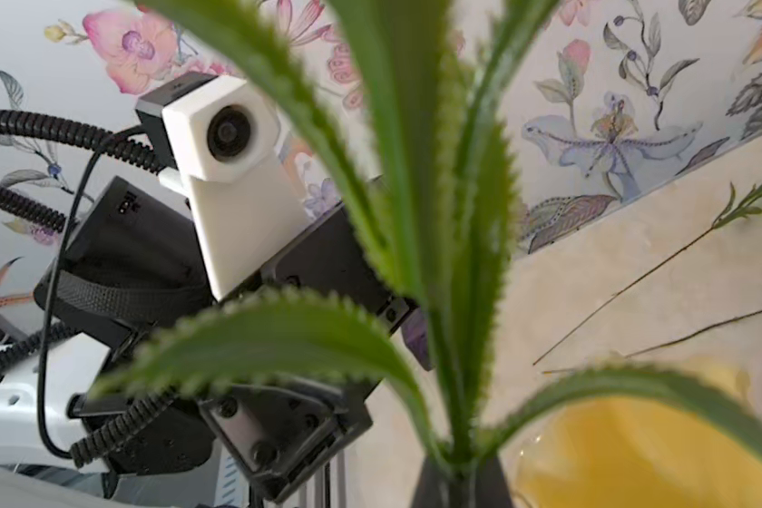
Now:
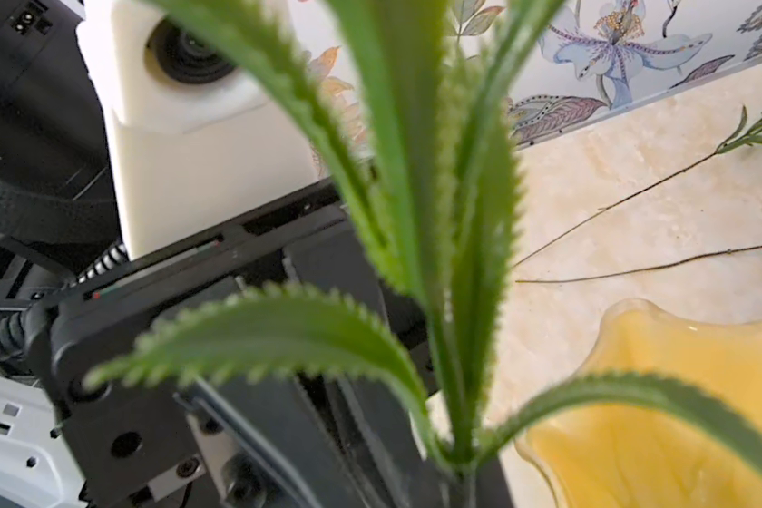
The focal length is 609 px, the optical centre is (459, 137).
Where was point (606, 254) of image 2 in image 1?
[623, 336]
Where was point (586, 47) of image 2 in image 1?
[586, 149]
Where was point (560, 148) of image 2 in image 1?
[575, 243]
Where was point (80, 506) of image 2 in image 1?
out of view
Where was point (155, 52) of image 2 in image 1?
moved
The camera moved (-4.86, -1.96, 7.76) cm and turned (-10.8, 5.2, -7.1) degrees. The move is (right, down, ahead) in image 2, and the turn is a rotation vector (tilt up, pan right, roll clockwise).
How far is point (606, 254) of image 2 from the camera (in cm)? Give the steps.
In image 1: (623, 336)
Lens distortion: small, but non-square pixels can throw off triangulation
Depth by eye ≈ 58.9 cm
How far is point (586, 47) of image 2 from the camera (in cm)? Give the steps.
In image 1: (586, 149)
Lens distortion: small
Corrected for the turn = (586, 149) rotated by (10.8, -5.2, 7.1) degrees = (535, 46)
Shift in x = 535 - 586 = -51 px
Pixels from centre = 535 - 459 = 76 px
Depth = (focal length · move right - pixels from centre · move ahead) / shift = (609 · (-4.86) - 76 · 7.76) / (-51) = (-2959.74 - 589.76) / (-51) = -3549.5 / (-51) = 69.6 cm
